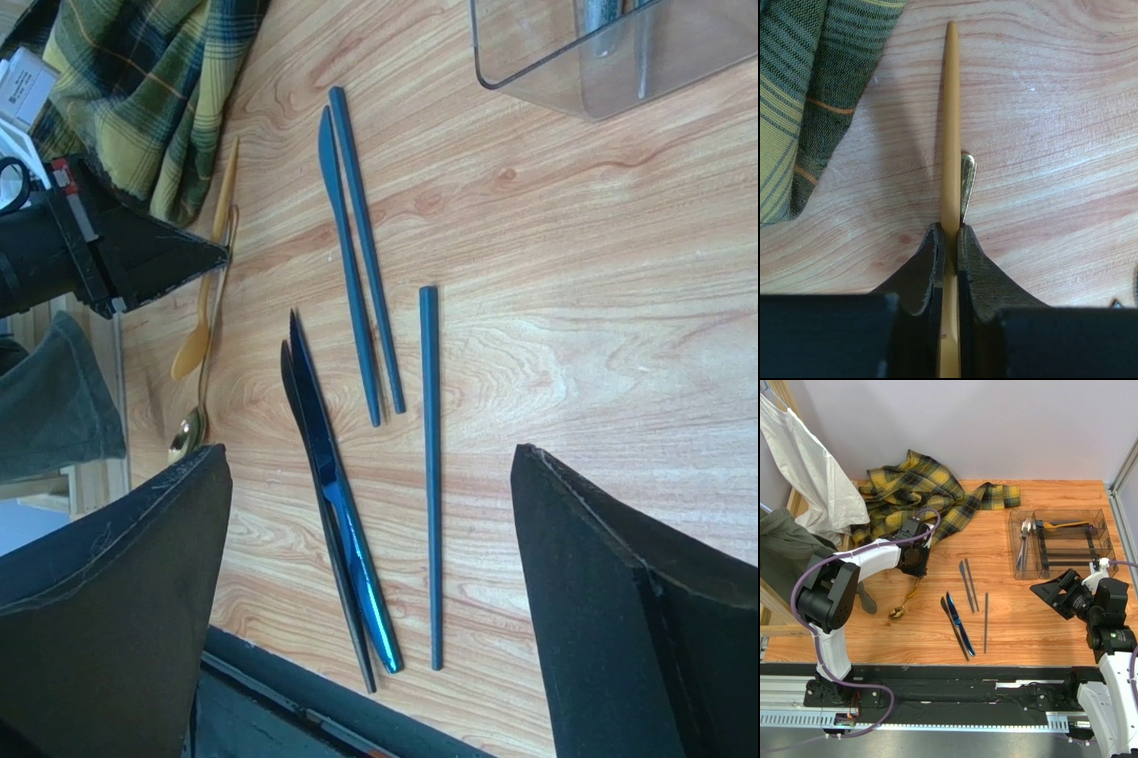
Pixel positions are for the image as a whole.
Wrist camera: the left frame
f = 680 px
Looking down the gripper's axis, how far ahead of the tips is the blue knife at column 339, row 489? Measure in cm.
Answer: 11.5 cm in the pointing direction.
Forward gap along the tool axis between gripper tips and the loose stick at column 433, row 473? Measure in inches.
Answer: Roughly 3.6 in.
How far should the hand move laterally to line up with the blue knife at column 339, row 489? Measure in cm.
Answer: My estimate is 1.7 cm to the left.
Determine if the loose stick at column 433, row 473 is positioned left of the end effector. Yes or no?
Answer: No
